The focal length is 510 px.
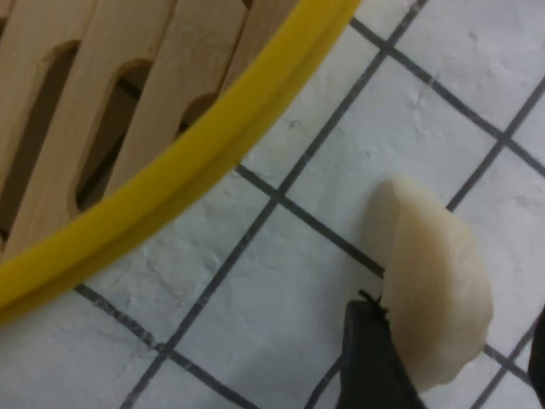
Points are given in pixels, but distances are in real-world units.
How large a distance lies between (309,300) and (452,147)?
6.0 cm

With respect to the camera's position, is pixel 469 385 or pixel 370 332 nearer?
pixel 370 332

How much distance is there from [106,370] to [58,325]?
1.7 centimetres

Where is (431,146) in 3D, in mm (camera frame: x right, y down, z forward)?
(45, -16, 148)

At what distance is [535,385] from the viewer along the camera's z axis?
11.5 centimetres

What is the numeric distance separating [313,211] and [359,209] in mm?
13

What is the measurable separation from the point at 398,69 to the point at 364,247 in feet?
0.170

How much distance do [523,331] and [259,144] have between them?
0.307 ft

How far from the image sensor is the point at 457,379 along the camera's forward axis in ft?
0.488

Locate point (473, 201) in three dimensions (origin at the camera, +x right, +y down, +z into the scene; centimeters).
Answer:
(5.8, -0.1, 14.9)

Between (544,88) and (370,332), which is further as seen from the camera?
(544,88)

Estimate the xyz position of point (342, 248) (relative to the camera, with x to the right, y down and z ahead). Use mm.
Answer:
(20, 12, 145)

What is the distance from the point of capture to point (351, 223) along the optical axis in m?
0.145

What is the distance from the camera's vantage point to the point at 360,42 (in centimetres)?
14.7

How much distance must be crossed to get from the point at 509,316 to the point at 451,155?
49 millimetres

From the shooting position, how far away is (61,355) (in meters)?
0.135

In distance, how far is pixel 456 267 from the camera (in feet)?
0.418

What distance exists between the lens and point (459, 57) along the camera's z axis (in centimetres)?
14.9

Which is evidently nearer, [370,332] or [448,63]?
[370,332]

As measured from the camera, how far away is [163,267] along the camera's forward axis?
0.456 ft

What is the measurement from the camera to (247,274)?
0.142 metres
